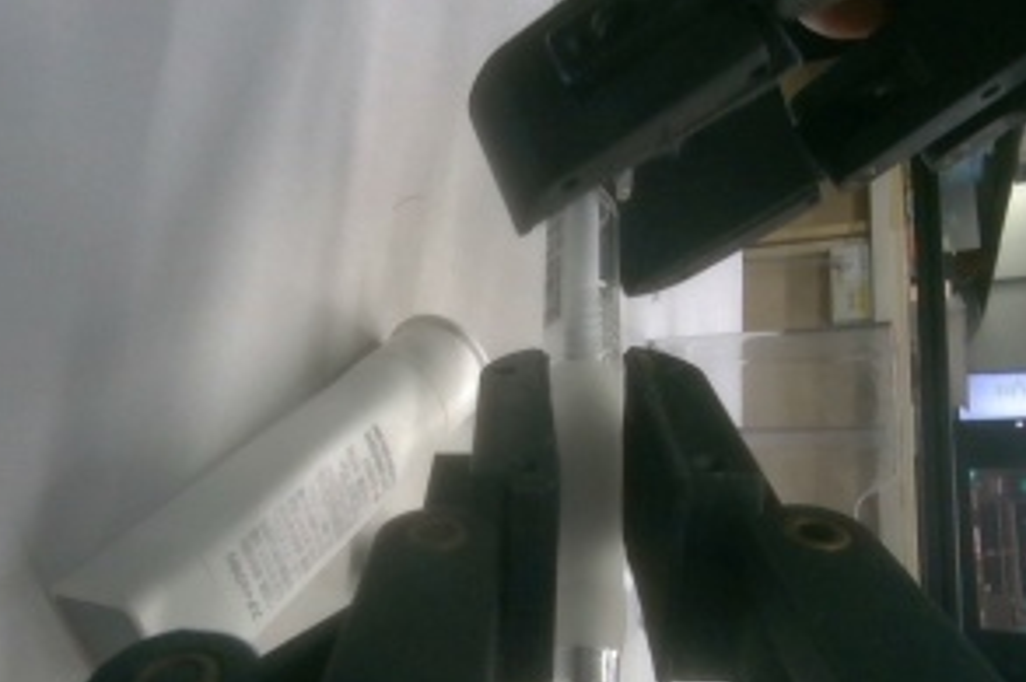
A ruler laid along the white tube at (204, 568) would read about 0.087 meters.
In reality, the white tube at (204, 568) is 0.023 meters wide.
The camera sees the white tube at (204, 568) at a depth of 0.107 meters.
